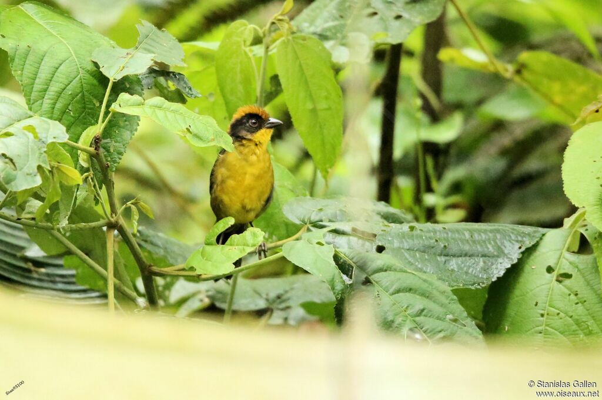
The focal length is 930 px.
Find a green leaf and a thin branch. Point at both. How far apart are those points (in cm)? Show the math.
Green leaf: at (458, 249), depth: about 56.2 cm
Thin branch: at (124, 229), depth: about 52.5 cm
Offset across the image: about 19.5 cm
Depth offset = 56.2 - 52.5 = 3.7 cm
Total distance = sqrt(offset across the image^2 + depth offset^2) = sqrt(19.5^2 + 3.7^2) = 19.8 cm
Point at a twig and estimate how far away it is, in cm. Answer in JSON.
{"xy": [388, 121], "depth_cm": 80.7}
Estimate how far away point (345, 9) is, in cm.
69.5
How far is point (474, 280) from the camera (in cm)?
55.2
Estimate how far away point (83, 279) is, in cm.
64.2
